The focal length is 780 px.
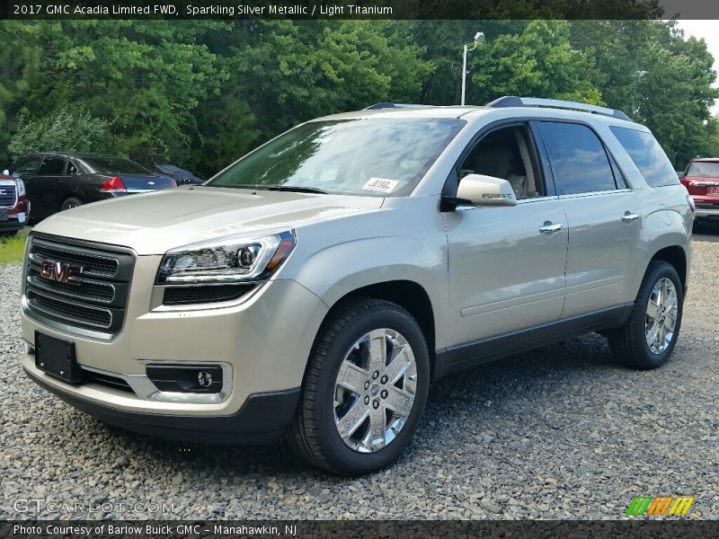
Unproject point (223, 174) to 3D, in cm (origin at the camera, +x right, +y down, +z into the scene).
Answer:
(-88, -62, 508)

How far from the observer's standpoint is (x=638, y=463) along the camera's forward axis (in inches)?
157

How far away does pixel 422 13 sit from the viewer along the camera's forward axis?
4772 cm

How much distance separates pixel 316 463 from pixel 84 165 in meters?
12.0

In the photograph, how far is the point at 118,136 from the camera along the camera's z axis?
88.1 ft

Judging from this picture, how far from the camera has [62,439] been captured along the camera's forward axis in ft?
13.3

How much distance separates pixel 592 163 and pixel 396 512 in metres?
3.06

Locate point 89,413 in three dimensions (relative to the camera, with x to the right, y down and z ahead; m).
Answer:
(-1.23, 0.66, 3.57)

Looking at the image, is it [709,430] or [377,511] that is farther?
[709,430]

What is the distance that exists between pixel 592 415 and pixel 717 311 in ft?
15.8

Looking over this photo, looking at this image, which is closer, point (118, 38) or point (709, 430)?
point (709, 430)

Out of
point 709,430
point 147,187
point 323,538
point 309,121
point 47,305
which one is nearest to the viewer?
point 323,538

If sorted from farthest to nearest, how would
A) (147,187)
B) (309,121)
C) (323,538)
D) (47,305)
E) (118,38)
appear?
(118,38) > (147,187) > (309,121) > (47,305) > (323,538)

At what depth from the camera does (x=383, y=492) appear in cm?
356

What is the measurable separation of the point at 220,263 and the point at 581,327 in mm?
2849

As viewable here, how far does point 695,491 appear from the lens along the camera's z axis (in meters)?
3.68

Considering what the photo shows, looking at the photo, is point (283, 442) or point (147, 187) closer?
point (283, 442)

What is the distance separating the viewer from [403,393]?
3848 millimetres

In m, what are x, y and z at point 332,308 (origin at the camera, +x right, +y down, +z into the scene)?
(-0.13, 0.18, 3.58)

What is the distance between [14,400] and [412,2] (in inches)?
1805

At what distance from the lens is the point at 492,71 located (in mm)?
46094

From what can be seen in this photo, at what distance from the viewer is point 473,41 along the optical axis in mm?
47125

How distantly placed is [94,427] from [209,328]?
142 centimetres
